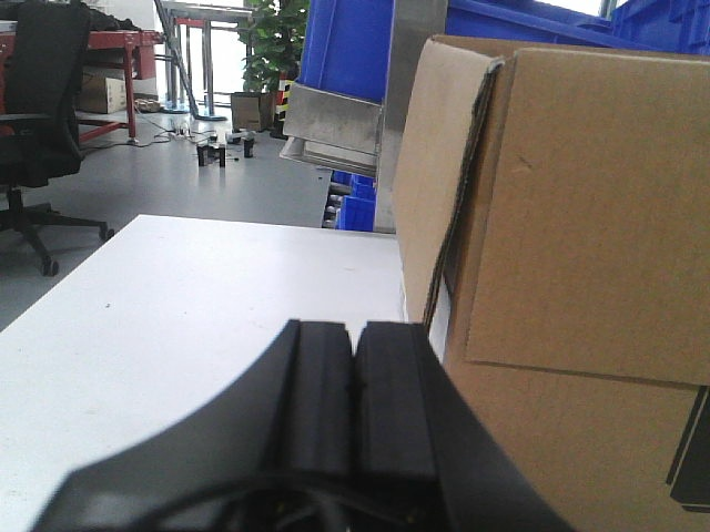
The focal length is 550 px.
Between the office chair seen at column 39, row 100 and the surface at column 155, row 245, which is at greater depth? office chair seen at column 39, row 100
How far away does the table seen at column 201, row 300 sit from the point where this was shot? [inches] 21
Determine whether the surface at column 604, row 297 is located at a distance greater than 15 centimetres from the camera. yep
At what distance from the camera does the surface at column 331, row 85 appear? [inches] 29
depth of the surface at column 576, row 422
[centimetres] 26
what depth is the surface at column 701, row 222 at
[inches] 9
